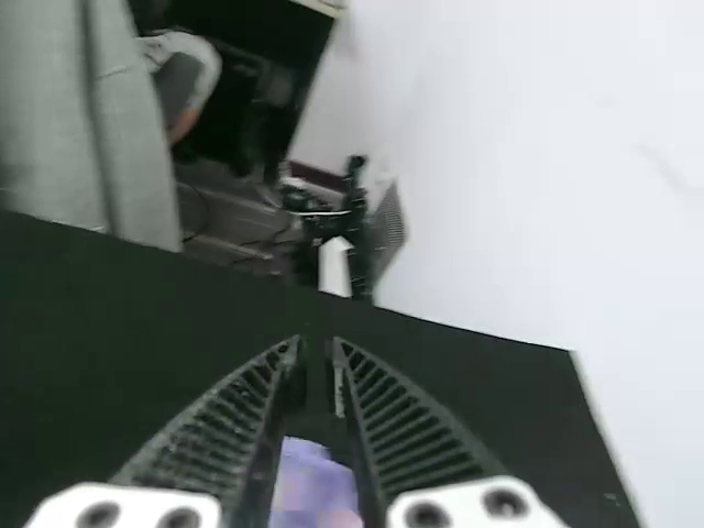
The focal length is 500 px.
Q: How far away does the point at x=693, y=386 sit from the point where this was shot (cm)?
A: I'd estimate 49.8 centimeters.
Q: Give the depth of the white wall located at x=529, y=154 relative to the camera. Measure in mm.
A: About 822 millimeters from the camera.
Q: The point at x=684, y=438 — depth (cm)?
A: That's 49.5 centimeters.
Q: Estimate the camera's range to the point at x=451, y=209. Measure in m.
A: It's 1.023 meters away.
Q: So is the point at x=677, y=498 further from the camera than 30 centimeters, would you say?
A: yes
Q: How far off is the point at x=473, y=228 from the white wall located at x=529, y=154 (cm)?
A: Somewhere around 17.0 centimeters.
